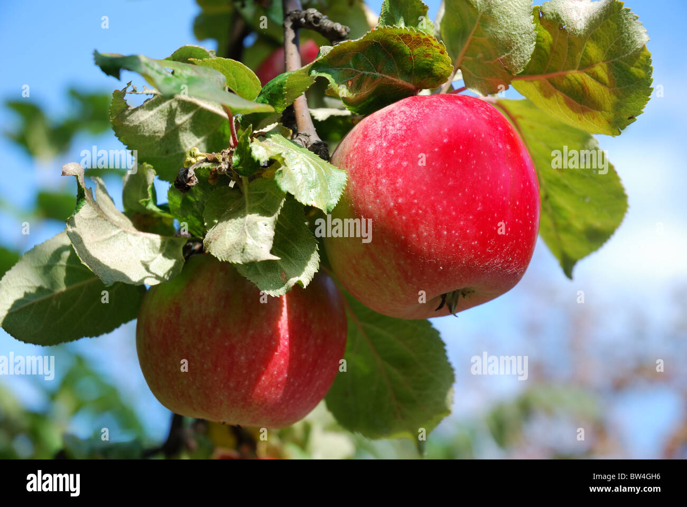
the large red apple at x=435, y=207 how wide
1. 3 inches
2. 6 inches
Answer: 1
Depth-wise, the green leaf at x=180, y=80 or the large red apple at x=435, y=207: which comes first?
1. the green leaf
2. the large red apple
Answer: 1
